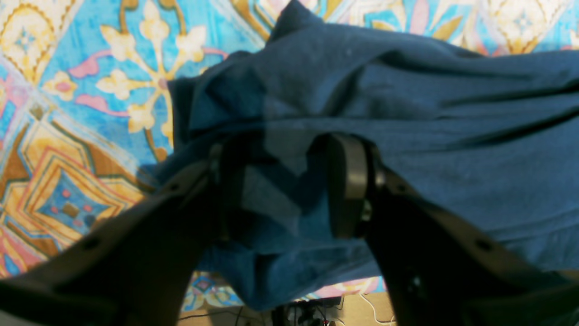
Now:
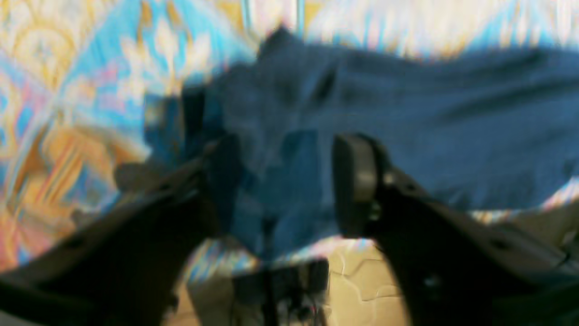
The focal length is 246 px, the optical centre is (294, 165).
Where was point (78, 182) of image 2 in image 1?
[57, 192]
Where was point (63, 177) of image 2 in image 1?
[41, 185]
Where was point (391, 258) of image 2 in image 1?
on the gripper
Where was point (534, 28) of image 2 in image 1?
out of view
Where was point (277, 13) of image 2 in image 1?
out of view
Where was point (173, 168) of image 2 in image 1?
[160, 183]
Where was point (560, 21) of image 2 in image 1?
out of view
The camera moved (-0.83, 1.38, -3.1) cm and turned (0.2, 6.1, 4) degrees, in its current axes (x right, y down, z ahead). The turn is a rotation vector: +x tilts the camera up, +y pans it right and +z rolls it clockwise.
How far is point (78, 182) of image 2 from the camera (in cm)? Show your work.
Match in image 1: (57, 192)
Lens distortion: small
Corrected for the turn = (57, 192) rotated by (-0.2, -6.1, -4) degrees = (3, 216)
Shift in x = 3 − 78 = -75 px
Pixels from centre = 3 − 294 = -291 px
Depth = (focal length × move right − pixels from centre × move ahead) ÷ shift = (246 × (-0.83) − (-291) × (-3.1)) ÷ (-75) = (-204.18 − 902.1) ÷ (-75) = -1106.28 ÷ (-75) = 14.8 cm
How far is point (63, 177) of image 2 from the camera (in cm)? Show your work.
Match in image 1: (41, 185)
Lens distortion: small
Corrected for the turn = (41, 185) rotated by (-0.2, -6.1, -4) degrees = (-17, 209)
Shift in x = -17 − 63 = -80 px
Pixels from centre = -17 − 294 = -311 px
Depth = (focal length × move right − pixels from centre × move ahead) ÷ shift = (246 × (-0.83) − (-311) × (-3.1)) ÷ (-80) = (-204.18 − 964.1) ÷ (-80) = -1168.28 ÷ (-80) = 14.6 cm
